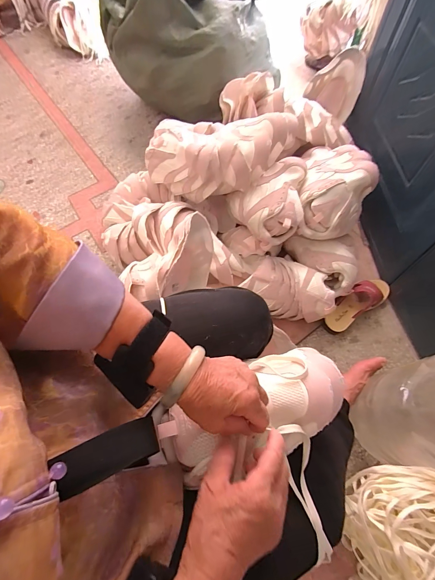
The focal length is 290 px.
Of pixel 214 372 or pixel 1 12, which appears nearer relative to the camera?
pixel 214 372

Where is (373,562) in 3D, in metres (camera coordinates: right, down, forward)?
(0.259, 0.453, 0.458)

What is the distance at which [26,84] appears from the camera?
4.347 feet

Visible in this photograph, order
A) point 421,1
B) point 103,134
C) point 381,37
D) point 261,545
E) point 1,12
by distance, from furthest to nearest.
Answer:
point 1,12
point 103,134
point 381,37
point 421,1
point 261,545

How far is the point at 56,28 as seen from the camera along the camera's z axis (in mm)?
1392

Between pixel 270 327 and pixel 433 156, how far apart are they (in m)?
0.582

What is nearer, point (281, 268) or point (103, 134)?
point (281, 268)

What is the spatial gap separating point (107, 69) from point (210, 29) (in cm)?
78.5

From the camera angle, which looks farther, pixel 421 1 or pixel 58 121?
pixel 58 121

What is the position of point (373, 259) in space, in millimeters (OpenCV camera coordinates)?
(491, -94, 889)

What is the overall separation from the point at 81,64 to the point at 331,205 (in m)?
1.437

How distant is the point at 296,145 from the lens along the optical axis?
0.836 metres

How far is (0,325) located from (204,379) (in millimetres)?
189

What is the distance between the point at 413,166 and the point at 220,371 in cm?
74.6

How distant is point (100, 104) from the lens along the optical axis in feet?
4.106

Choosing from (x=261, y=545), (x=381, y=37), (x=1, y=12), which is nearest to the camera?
(x=261, y=545)

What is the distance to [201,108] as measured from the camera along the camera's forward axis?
979mm

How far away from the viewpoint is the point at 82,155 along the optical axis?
44.69 inches

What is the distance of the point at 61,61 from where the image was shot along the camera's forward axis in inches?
55.04

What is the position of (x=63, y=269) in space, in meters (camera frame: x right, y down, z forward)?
(-0.122, -0.016, 0.232)

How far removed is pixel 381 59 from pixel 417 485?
1.027m

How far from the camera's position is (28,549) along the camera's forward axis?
0.151 m

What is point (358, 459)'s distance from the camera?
655mm
